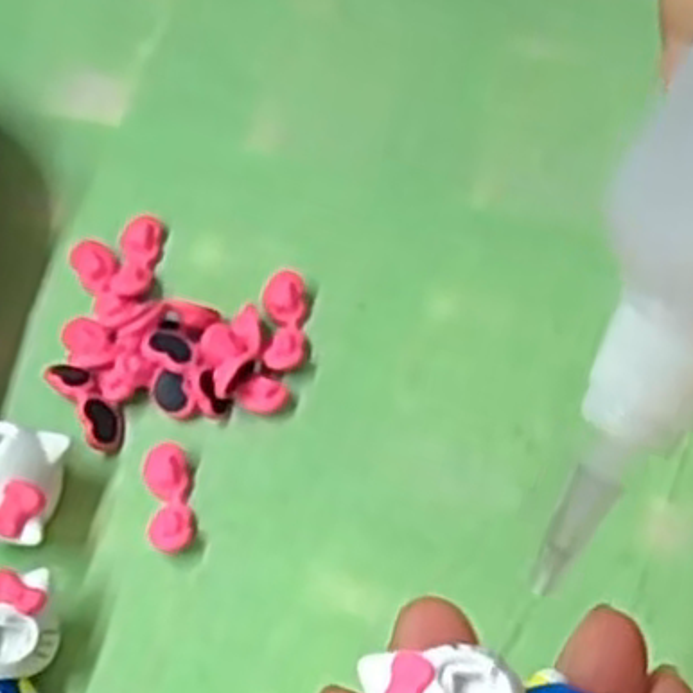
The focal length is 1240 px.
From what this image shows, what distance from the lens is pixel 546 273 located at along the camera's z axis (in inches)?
11.17

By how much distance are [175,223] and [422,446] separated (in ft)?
0.274

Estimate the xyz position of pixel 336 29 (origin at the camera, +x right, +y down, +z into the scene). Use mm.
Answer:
(-2, -80, 320)

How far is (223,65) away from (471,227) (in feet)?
0.252

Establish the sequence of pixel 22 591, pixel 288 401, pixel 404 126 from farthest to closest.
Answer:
pixel 404 126, pixel 288 401, pixel 22 591

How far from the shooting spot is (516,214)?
0.293 meters

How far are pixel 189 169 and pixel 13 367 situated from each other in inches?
2.50

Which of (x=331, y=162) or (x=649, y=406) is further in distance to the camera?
(x=331, y=162)

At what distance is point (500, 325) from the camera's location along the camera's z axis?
0.280 meters

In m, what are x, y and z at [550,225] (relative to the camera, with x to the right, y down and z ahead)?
(0.048, -0.028, 0.290)

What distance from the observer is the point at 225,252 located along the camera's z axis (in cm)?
29.7

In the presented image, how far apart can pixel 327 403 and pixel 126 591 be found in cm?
6.0

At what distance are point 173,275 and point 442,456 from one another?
0.080 m

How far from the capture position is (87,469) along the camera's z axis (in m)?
0.277

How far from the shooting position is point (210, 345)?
0.912 ft

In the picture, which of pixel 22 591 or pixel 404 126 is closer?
pixel 22 591

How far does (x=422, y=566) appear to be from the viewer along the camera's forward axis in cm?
25.9

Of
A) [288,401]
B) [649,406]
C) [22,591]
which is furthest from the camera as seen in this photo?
[288,401]

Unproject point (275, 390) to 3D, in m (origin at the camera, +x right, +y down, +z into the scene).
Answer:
(-0.016, 0.010, 0.276)

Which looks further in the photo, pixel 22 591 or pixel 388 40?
pixel 388 40

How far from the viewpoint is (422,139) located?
1.004 ft

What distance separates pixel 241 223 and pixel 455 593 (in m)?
0.103

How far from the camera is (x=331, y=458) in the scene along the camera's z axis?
0.888 feet
